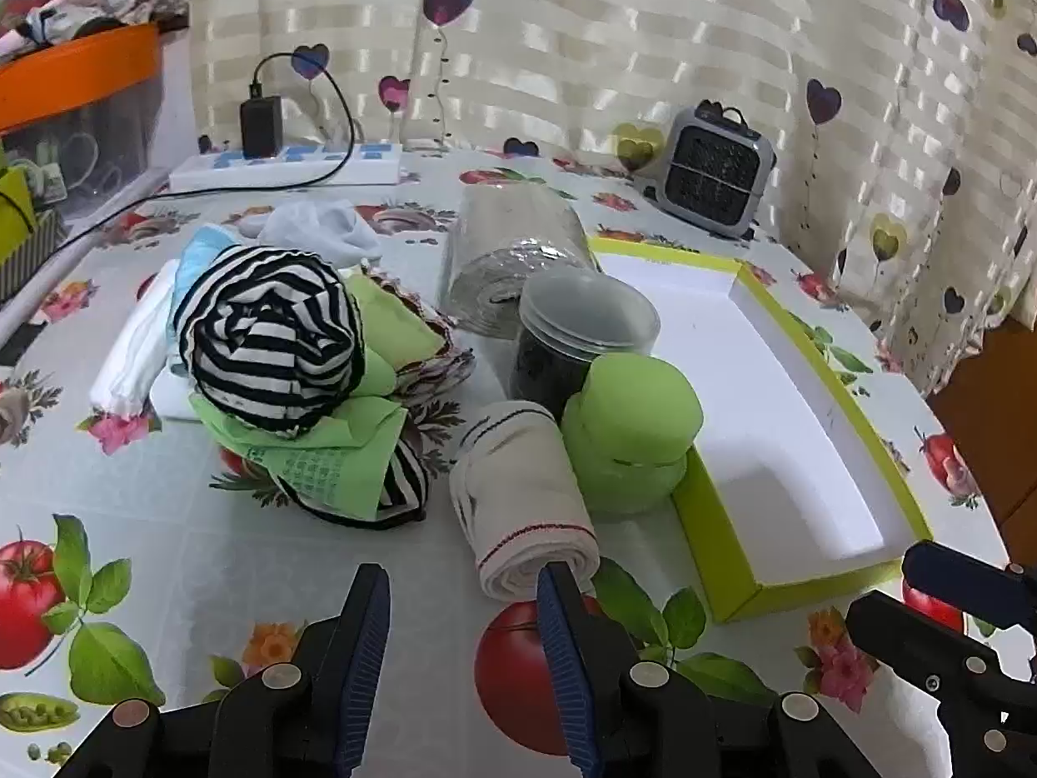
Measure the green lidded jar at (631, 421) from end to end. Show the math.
Physical size ≈ 6.9 cm
Edge pixels: (600, 512), (654, 358)
Size in pixels = √((654 − 600)² + (512 − 358)²) = 163 px
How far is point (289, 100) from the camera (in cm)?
49.0
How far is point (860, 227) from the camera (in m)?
0.498
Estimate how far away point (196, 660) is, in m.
0.163
